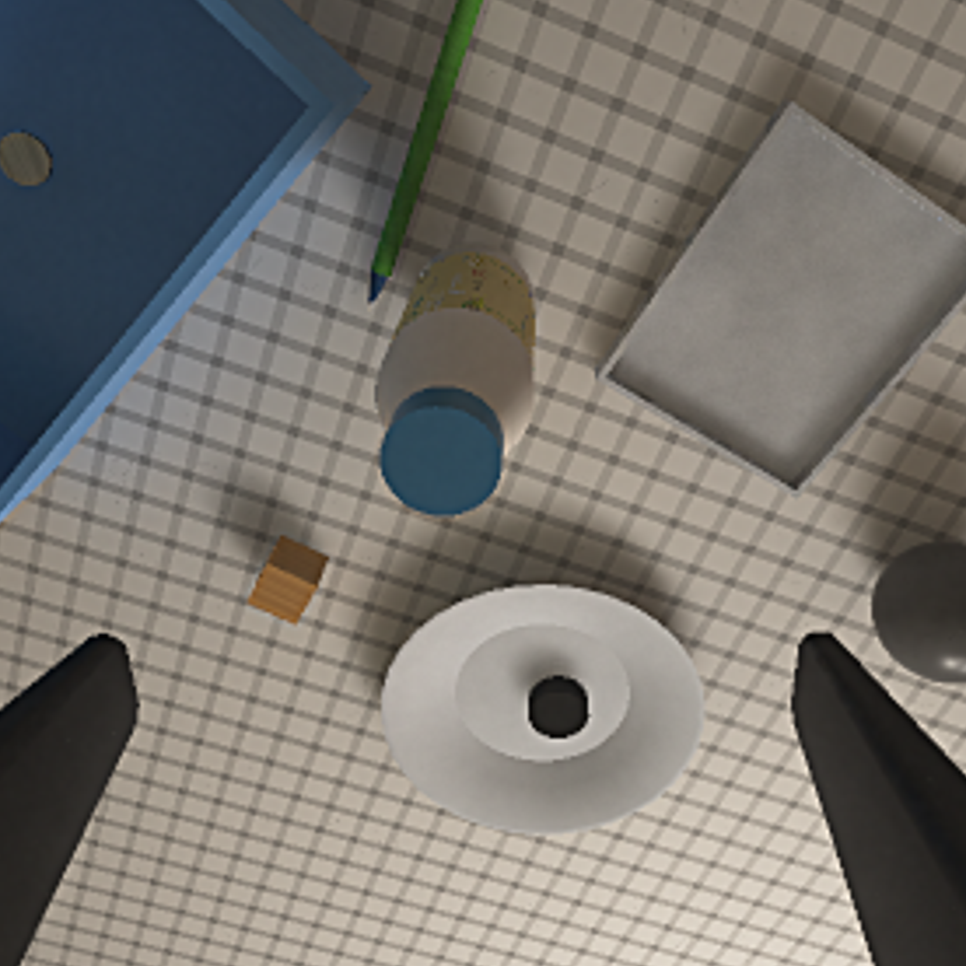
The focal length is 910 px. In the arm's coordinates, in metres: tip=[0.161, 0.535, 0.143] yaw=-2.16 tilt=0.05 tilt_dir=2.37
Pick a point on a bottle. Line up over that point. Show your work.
Bottle: at (456, 379)
Where the gripper would land: (496, 371)
Error right in the image ≈ -0.009 m
Error up in the image ≈ 0.001 m
Image right, in the arm's axes = (cos(yaw), sin(yaw)) = (cos(-2.16), sin(-2.16)) = (-0.556, -0.831)
Image up, in the arm's axes = (-sin(yaw), cos(yaw)) = (0.831, -0.556)
Move = error right * image right + error up * image up = -0.009 * (-0.556, -0.831) + 0.001 * (0.831, -0.556) = (0.006, 0.007) m
Target = tip + move = (0.161, 0.535) + (0.006, 0.007) = (0.167, 0.542) m
Length of the move = sqrt(0.006^2 + 0.007^2) = 0.009 m
Lined up already (within 0.02 m)? 0.009 < 0.02, so yes
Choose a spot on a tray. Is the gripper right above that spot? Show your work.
Tray: at (796, 302)
Where the gripper would land: (496, 371)
Error right in the image ≈ 0.108 m
Error up in the image ≈ -0.012 m (as if seen from straight overhead; perspective puts the point's pixel above the landing spot)
Image right, in the arm's axes = (cos(yaw), sin(yaw)) = (cos(-2.16), sin(-2.16)) = (-0.556, -0.831)
Image up, in the arm's axes = (-sin(yaw), cos(yaw)) = (0.831, -0.556)
Move = error right * image right + error up * image up = 0.108 * (-0.556, -0.831) + (-0.012) * (0.831, -0.556) = (-0.070, -0.083) m
Target = tip + move = (0.161, 0.535) + (-0.070, -0.083) = (0.091, 0.452) m
Length of the move = sqrt((-0.070)^2 + (-0.083)^2) = 0.109 m
Lined up (within 0.02 m)? 0.109 >= 0.02, so no
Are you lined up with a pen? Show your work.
Pen: at (442, 89)
Where the gripper would land: (496, 371)
Error right in the image ≈ -0.020 m
Error up in the image ≈ 0.062 m
Image right, in the arm's axes = (cos(yaw), sin(yaw)) = (cos(-2.16), sin(-2.16)) = (-0.556, -0.831)
Image up, in the arm's axes = (-sin(yaw), cos(yaw)) = (0.831, -0.556)
Move = error right * image right + error up * image up = -0.020 * (-0.556, -0.831) + 0.062 * (0.831, -0.556) = (0.063, -0.018) m
Target = tip + move = (0.161, 0.535) + (0.063, -0.018) = (0.224, 0.517) m
Length of the move = sqrt(0.063^2 + (-0.018)^2) = 0.066 m
Lined up (within 0.02 m)? 0.066 >= 0.02, so no
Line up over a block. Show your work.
Block: at (288, 579)
Where the gripper would land: (496, 371)
Error right in the image ≈ -0.089 m
Error up in the image ≈ -0.122 m
Image right, in the arm's axes = (cos(yaw), sin(yaw)) = (cos(-2.16), sin(-2.16)) = (-0.556, -0.831)
Image up, in the arm's axes = (-sin(yaw), cos(yaw)) = (0.831, -0.556)
Move = error right * image right + error up * image up = -0.089 * (-0.556, -0.831) + (-0.122) * (0.831, -0.556) = (-0.052, 0.142) m
Target = tip + move = (0.161, 0.535) + (-0.052, 0.142) = (0.109, 0.677) m
Length of the move = sqrt((-0.052)^2 + 0.142^2) = 0.151 m
Lined up already (within 0.02 m)? 0.151 >= 0.02, so no
